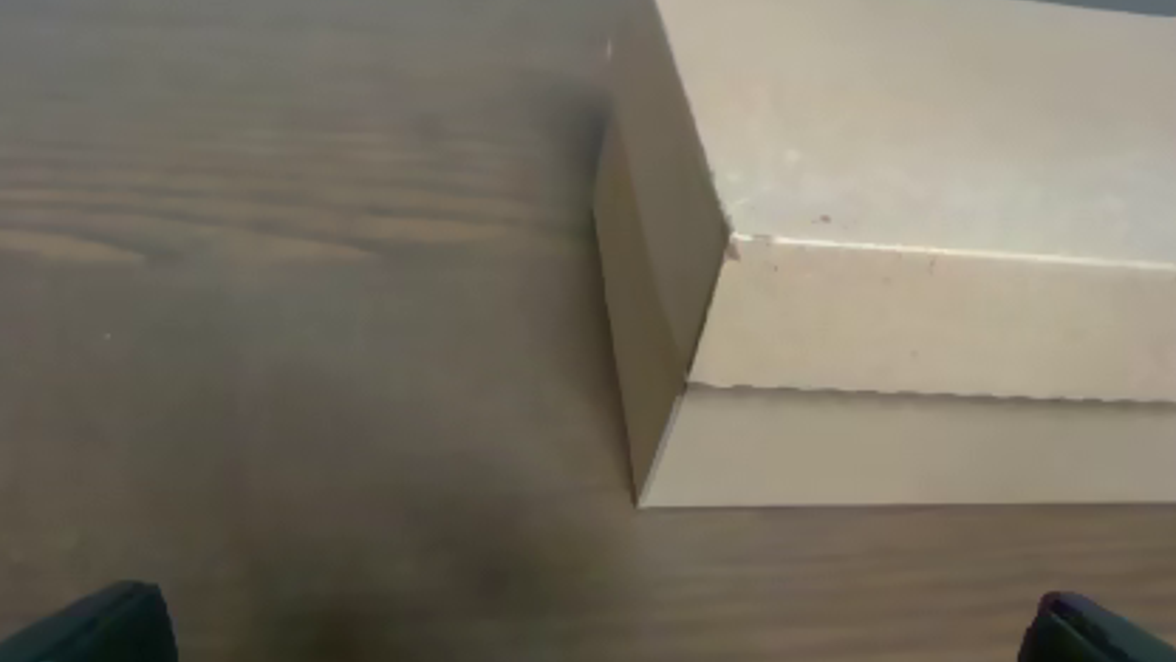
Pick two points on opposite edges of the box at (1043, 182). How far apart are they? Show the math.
Physical size ≈ 15.5 cm
Edges: (1043, 4), (1043, 499)
Apparent size = 499 - 4 = 495 px
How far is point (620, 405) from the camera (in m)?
0.286
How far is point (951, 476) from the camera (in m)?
0.266
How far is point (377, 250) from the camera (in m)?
0.315
